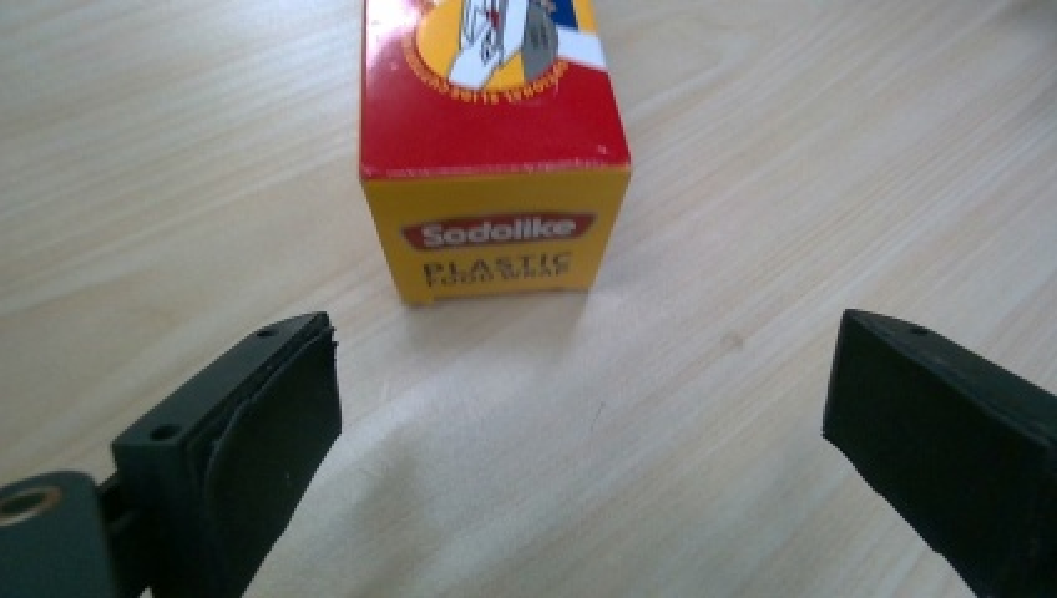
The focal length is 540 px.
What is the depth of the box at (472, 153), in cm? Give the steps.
True size ~ 5.2 cm
Edge pixels: (360, 153), (629, 153)
Size in pixels = 629 - 360 = 269 px
Distance = focal length * true size / size in pixels = 540 * 5.2 / 269 = 10.4 cm
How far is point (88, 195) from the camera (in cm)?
15.1
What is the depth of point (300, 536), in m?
0.121
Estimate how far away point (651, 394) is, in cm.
14.2
